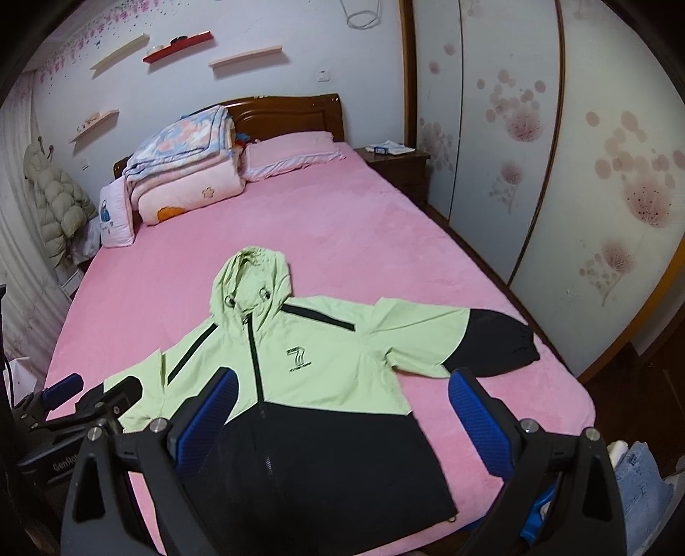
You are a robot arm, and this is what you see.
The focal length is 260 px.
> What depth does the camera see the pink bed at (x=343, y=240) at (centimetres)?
Approx. 83.9 centimetres
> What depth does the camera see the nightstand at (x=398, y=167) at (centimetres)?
Approx. 160.5 centimetres
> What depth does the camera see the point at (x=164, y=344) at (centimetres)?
Approx. 57.5 centimetres
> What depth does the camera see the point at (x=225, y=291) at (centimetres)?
Approx. 66.1 centimetres
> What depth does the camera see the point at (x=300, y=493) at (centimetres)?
Approx. 31.6 centimetres
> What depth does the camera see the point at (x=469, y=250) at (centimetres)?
Approx. 157.2 centimetres
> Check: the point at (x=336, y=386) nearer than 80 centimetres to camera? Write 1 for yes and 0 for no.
1
